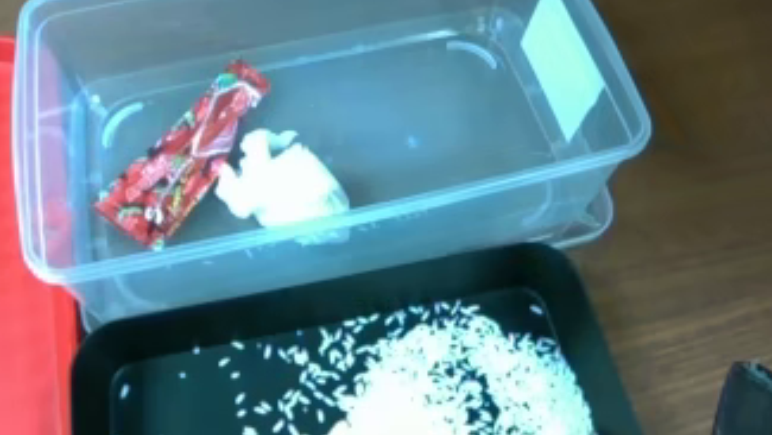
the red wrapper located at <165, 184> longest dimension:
0.130 m
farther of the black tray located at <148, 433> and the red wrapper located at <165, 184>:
the red wrapper
